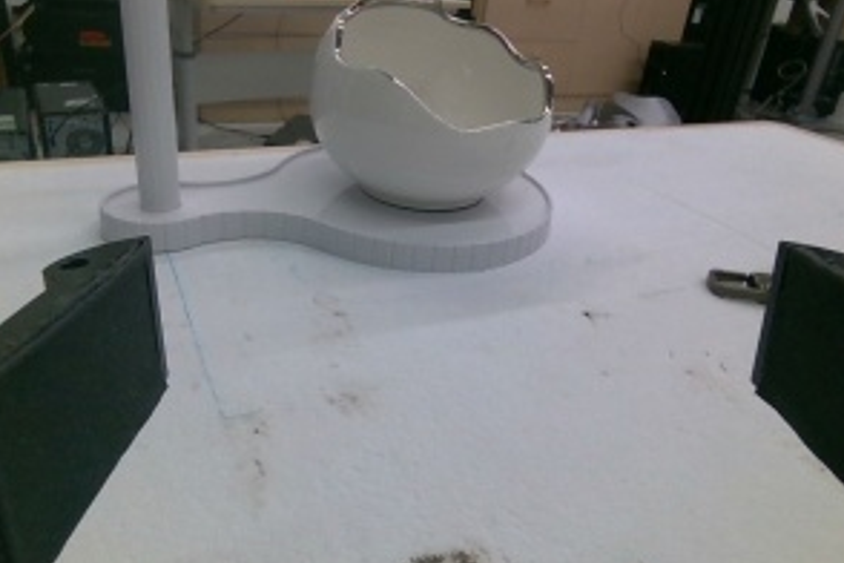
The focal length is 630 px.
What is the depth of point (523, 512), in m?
0.186
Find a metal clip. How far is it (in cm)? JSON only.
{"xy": [736, 285], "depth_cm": 32.1}
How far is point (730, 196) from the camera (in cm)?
47.1
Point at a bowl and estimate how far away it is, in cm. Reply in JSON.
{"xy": [449, 139], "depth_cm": 30.0}
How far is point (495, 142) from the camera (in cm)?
30.7
